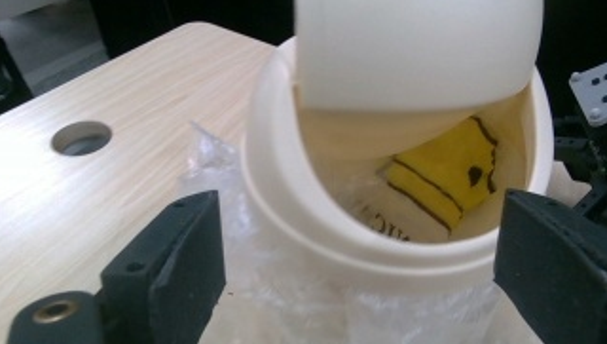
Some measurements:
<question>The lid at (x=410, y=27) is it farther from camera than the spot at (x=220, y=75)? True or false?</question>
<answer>False.</answer>
